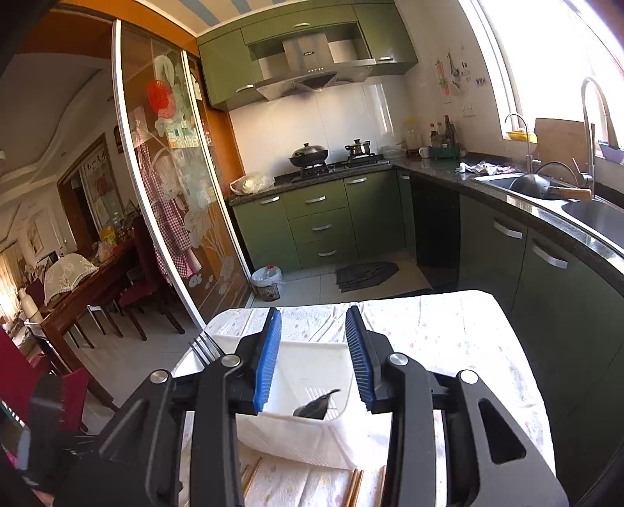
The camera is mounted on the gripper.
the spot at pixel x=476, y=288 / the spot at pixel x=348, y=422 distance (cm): 92.7
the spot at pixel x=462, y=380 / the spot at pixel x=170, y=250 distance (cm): 123.5
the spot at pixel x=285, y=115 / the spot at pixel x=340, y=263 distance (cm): 144.5
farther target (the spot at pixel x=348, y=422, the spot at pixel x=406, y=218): spot at pixel x=406, y=218
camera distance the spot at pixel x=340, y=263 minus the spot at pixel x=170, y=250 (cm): 91.7
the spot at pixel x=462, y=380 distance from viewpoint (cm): 6.0
